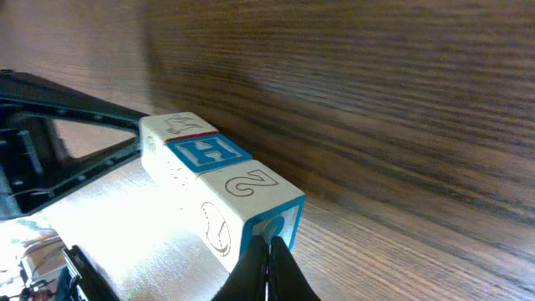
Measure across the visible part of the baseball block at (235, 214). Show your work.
True span ~ 4.2 cm
Edge pixels: (198, 229), (299, 190)
Span in pixels = sqrt((299 - 198)**2 + (229 - 190)**2) = 108 px
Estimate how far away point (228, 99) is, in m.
0.14
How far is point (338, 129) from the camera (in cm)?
10.2
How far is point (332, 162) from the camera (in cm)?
10.7
